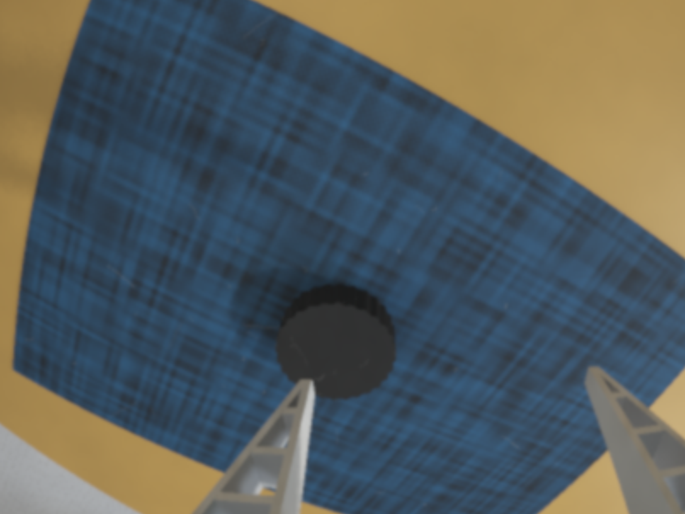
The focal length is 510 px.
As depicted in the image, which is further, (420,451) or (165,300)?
(420,451)

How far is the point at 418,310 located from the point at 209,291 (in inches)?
3.61

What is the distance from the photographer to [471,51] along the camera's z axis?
0.559ft

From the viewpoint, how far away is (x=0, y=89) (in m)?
0.183

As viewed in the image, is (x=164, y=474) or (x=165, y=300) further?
(x=164, y=474)

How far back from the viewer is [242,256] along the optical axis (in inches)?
8.31

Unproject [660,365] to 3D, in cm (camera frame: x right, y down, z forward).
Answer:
(16.5, 5.7, 22.7)

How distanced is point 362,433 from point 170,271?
0.411ft

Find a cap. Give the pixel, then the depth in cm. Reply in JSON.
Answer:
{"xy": [337, 341], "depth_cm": 20.8}

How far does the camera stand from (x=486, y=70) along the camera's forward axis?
0.173 m

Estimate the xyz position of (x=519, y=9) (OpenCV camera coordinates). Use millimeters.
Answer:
(62, -90, 162)

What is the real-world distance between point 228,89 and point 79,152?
7.3 cm

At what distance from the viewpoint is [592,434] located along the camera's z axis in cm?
25.0

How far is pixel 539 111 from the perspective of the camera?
17.8 cm

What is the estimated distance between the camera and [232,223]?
0.672 feet

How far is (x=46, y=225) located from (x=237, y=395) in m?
0.124

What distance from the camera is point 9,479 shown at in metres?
1.286
